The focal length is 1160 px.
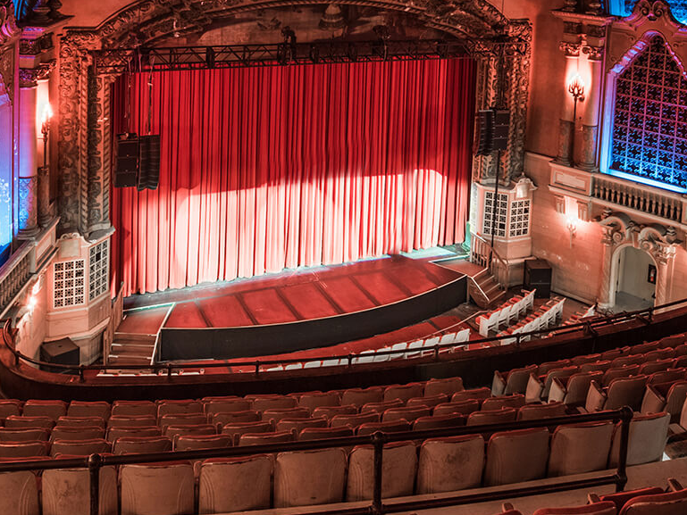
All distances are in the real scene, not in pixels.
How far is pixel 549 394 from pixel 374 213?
13.0m

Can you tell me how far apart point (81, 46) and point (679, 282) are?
1059 cm

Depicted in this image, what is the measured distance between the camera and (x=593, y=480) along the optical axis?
6.47m

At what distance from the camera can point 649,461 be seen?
22.8ft

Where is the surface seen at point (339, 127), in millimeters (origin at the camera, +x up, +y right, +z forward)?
(2408, -64, 21233)

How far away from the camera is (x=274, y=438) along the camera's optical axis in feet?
22.8

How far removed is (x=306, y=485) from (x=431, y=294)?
1407cm

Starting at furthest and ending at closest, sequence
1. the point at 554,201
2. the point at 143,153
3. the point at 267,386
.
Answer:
the point at 554,201 > the point at 143,153 > the point at 267,386

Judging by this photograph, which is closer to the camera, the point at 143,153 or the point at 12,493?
the point at 12,493

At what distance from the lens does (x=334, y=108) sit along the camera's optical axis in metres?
21.1

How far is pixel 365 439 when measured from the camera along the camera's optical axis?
228 inches

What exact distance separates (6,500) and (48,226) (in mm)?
11352

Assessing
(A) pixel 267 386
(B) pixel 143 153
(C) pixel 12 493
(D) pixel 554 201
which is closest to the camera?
(C) pixel 12 493

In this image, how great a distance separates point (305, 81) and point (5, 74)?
632 centimetres

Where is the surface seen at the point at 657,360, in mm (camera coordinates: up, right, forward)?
(-887, 2715, 10004)

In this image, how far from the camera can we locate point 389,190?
22.0 metres

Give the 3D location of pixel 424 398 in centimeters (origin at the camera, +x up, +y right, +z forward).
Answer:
(-109, 63, 900)

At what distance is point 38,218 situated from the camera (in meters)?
17.1

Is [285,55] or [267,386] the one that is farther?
[285,55]

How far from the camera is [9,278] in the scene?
602 inches

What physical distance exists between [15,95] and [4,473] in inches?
425

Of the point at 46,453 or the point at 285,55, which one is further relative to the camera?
the point at 285,55

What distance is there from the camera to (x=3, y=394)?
36.5ft
